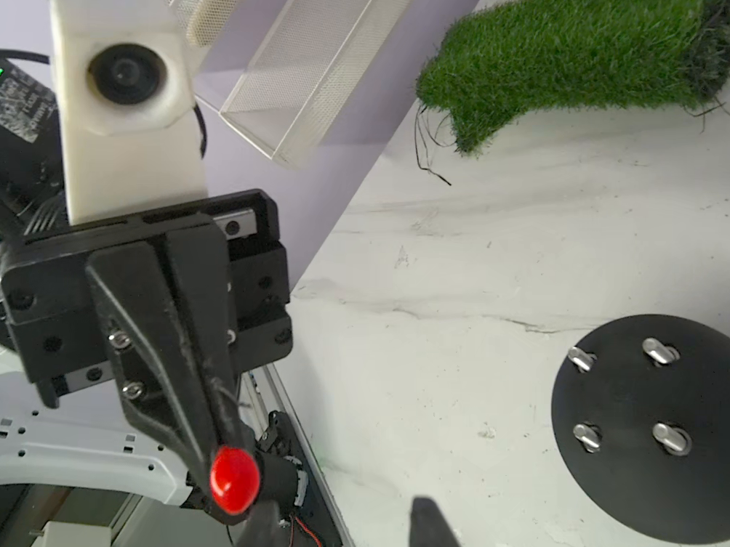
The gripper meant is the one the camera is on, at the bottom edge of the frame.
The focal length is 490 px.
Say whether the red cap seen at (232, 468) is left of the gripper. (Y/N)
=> Y
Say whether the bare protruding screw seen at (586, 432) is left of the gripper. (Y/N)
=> N
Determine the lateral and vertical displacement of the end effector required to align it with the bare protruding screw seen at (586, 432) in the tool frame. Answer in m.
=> right: 0.133, then down: 0.114
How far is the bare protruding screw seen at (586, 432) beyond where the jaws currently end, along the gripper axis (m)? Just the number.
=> 0.134
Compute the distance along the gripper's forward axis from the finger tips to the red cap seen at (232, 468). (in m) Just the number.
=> 0.020
